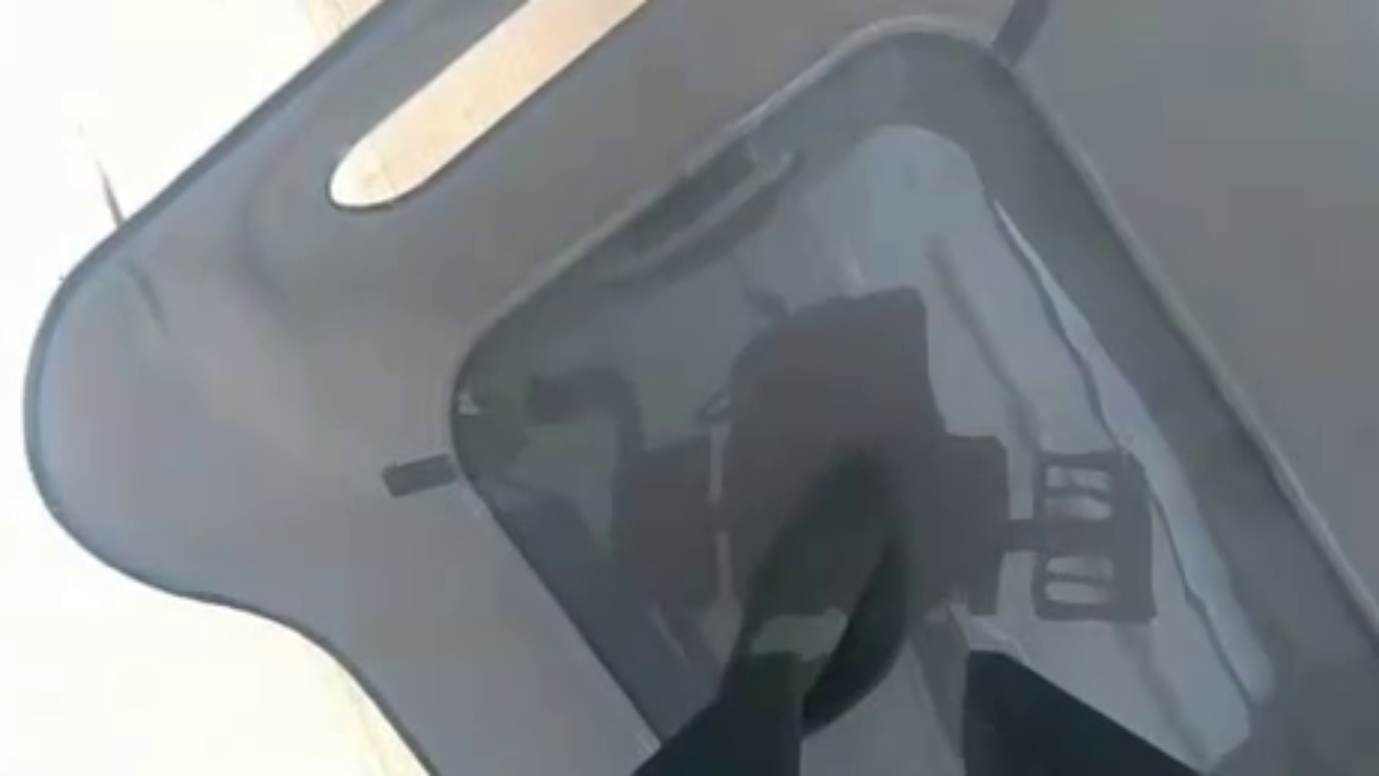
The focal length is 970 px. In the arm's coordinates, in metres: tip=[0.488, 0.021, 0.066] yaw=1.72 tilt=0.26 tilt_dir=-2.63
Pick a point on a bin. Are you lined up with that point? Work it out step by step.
Bin: at (216, 386)
Where the gripper would land: (869, 597)
Error right in the picture ≈ -0.118 m
Error up in the picture ≈ 0.036 m
Picture right, in the arm's axes = (cos(yaw), sin(yaw)) = (cos(1.72), sin(1.72)) = (-0.149, 0.989)
Picture up, in the arm's axes = (-sin(yaw), cos(yaw)) = (-0.989, -0.149)
Move = error right × picture right + error up × picture up = -0.118 × (-0.149, 0.989) + 0.036 × (-0.989, -0.149) = (-0.018, -0.122) m
Goal = tip + move = (0.488, 0.021) + (-0.018, -0.122) = (0.470, -0.101) m
Distance to move = √((-0.018)² + (-0.122)²) = 0.123 m
Lined up (within 0.02 m)? 0.123 ≥ 0.02, so no
